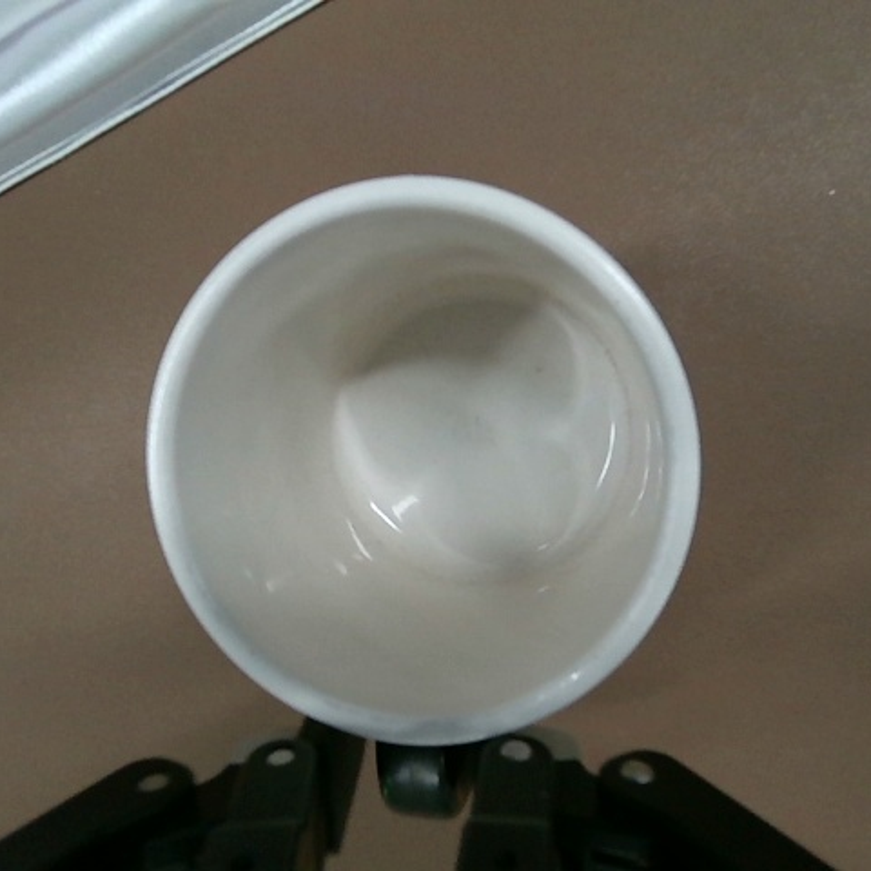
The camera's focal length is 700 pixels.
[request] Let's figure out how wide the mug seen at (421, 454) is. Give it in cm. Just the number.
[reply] 9.0
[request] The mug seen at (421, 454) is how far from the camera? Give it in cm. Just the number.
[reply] 20.1
